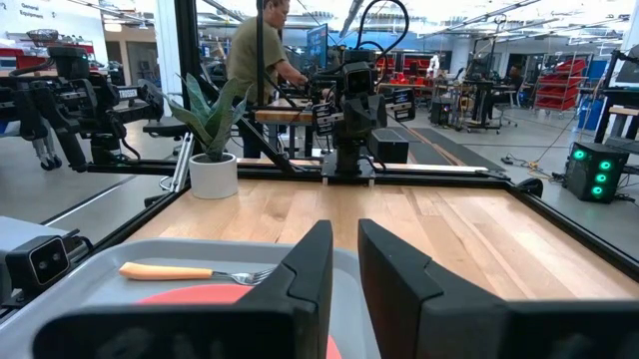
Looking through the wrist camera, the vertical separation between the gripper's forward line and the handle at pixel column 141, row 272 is 0.19 m down.
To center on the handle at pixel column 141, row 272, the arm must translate left.
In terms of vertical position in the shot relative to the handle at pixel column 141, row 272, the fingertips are further up.
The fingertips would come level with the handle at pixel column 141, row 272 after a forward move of 0.23 m.
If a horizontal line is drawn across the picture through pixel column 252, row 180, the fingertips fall below it.
